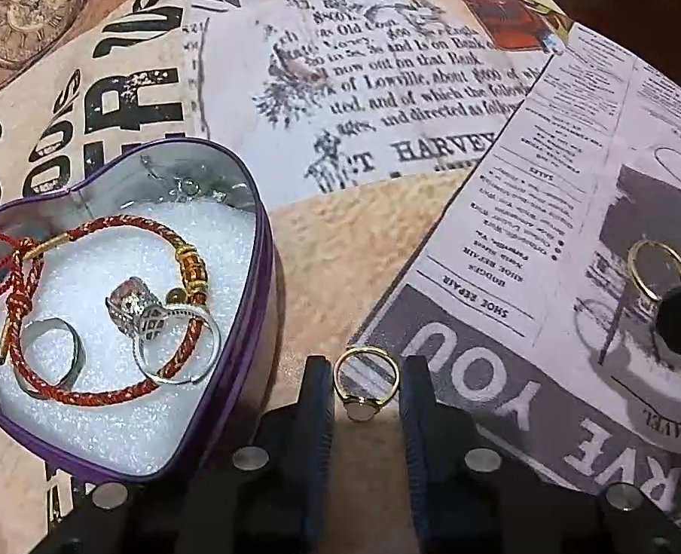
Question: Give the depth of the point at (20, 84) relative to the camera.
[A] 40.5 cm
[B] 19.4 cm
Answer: B

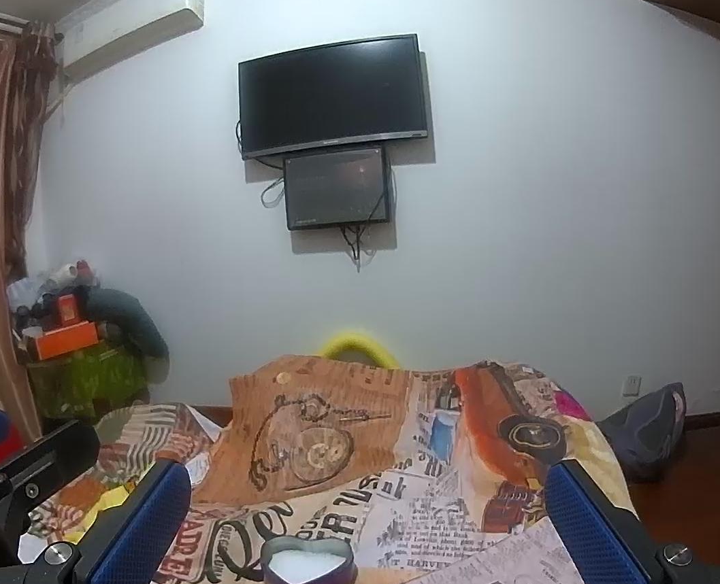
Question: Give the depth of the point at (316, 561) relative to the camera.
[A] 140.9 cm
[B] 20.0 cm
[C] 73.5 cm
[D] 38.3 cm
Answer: D

